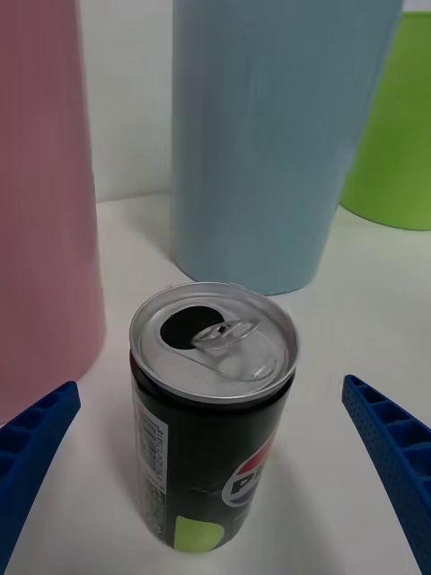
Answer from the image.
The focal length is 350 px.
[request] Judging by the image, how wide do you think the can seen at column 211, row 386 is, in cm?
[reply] 5 cm, roughly.
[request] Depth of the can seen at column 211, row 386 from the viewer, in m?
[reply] I'd say 0.10 m.
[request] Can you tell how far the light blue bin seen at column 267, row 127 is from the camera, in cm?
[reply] About 23 cm from the camera.
